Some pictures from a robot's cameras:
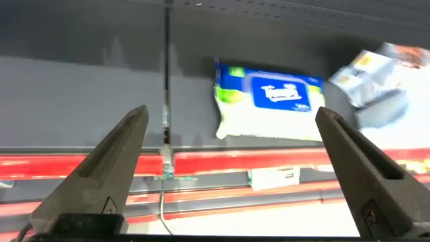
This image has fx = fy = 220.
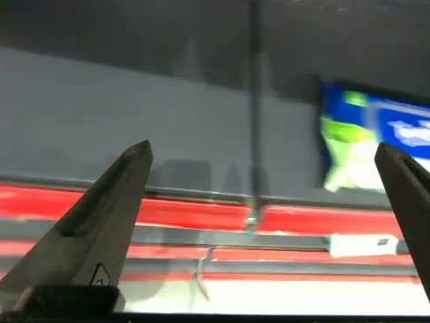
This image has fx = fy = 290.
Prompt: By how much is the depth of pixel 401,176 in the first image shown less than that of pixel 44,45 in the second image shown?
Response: 25.0 cm

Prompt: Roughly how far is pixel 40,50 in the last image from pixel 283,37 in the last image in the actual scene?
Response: 28.9 cm

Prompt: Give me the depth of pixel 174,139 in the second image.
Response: 31.4 cm

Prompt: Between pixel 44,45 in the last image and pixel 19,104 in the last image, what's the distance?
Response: 7.4 cm

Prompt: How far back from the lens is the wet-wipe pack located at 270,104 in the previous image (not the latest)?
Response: 32.4 cm

